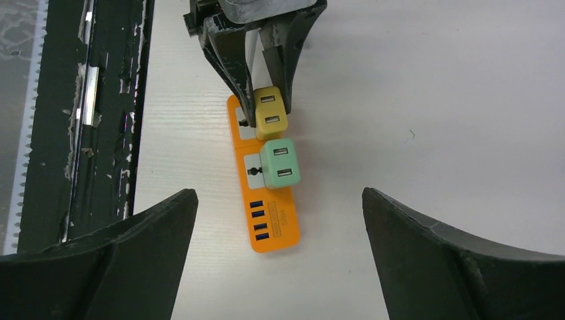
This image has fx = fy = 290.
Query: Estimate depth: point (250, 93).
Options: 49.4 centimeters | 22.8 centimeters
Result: 22.8 centimeters
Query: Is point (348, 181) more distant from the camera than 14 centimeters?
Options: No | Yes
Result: Yes
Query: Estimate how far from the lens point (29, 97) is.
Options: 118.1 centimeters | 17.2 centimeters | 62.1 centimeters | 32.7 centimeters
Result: 32.7 centimeters
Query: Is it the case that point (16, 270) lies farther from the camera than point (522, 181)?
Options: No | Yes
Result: No
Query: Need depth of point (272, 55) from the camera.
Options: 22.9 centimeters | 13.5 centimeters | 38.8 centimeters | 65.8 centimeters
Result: 22.9 centimeters
